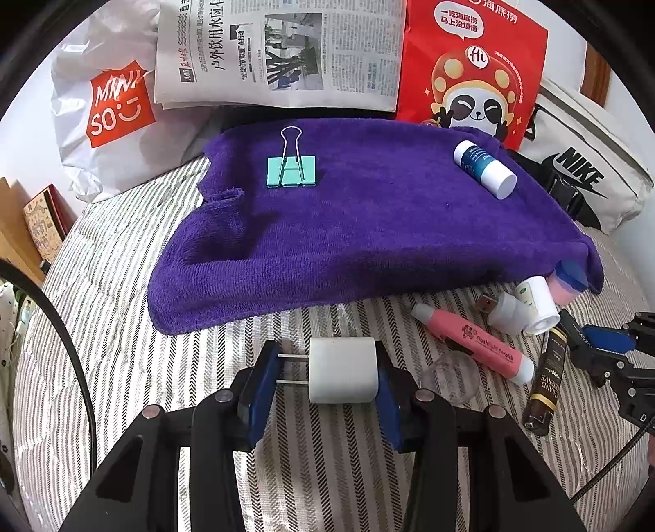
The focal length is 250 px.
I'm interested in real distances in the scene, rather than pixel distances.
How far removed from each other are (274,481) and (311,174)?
0.213m

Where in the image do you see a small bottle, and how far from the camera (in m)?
(484, 170), 0.205 m

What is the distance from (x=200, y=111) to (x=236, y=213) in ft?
0.622

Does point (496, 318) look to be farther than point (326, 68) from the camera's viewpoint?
No

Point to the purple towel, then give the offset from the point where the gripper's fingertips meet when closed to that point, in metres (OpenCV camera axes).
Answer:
[369, 229], offset (0.032, -0.073, 0.041)

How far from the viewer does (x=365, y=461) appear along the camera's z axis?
93 millimetres

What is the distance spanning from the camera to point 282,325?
133mm

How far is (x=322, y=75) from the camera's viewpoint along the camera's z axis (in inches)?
7.91

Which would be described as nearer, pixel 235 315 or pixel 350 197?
pixel 235 315

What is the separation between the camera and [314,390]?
0.312ft

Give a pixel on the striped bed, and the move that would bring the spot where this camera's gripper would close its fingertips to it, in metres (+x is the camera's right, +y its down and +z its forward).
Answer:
(123, 327), offset (-0.135, -0.005, -0.002)

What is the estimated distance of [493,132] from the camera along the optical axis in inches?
9.99

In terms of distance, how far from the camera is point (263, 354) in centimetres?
10.3

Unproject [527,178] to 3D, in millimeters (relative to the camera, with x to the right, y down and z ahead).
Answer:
(238, -124, 201)

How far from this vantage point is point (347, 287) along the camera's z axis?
0.123m

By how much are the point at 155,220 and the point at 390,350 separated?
0.735ft

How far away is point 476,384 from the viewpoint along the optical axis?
0.112 m

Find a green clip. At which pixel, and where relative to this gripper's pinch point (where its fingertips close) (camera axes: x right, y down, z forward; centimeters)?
[292, 172], offset (-2.6, -12.9, 6.6)

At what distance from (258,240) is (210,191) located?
0.047 m

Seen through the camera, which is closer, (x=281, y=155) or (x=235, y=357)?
(x=235, y=357)

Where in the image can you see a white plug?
(343, 370)

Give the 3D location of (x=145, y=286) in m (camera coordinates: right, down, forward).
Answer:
(-0.128, 0.002, 0.148)
